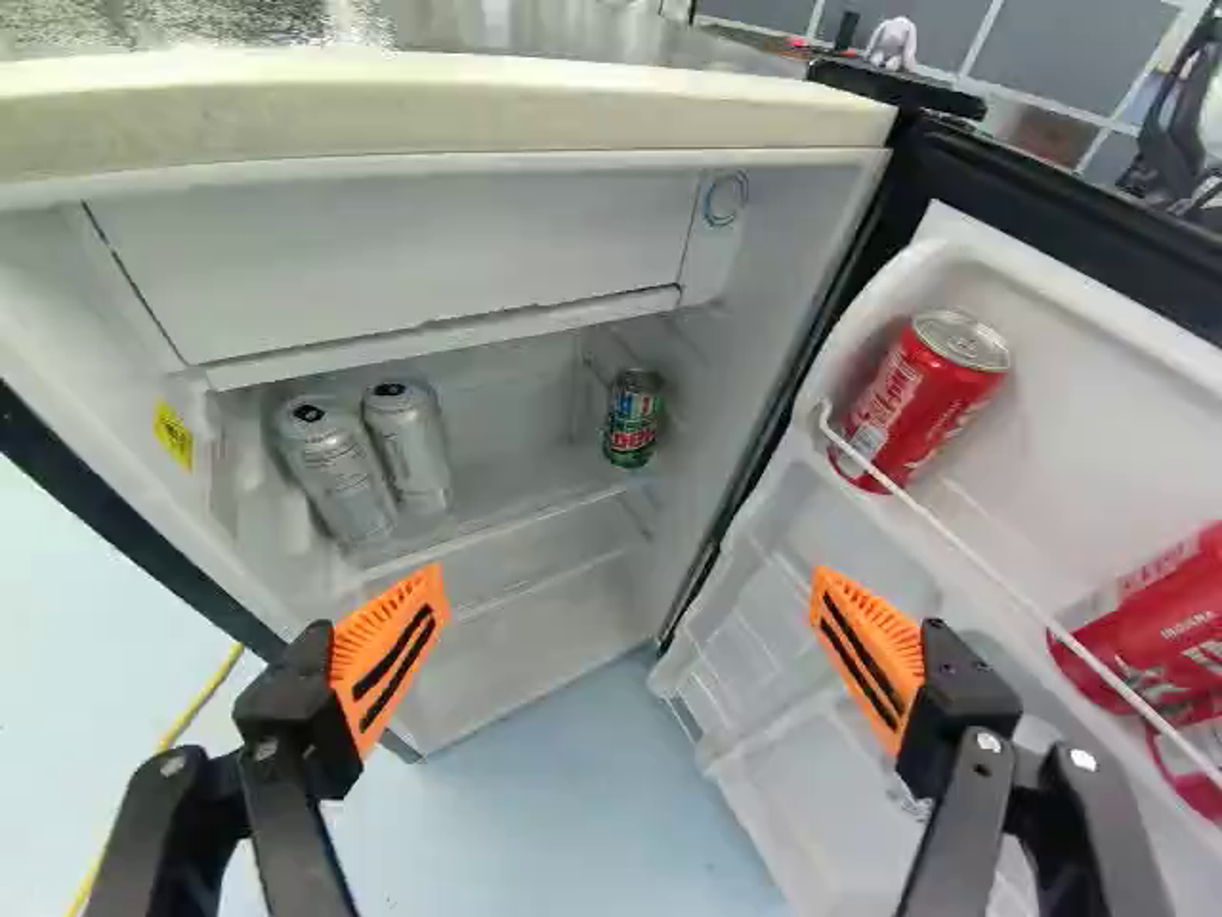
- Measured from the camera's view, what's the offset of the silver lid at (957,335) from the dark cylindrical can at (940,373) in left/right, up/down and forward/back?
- 1.5 cm right, 2.2 cm up, 0.9 cm forward
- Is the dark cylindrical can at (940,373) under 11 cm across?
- yes
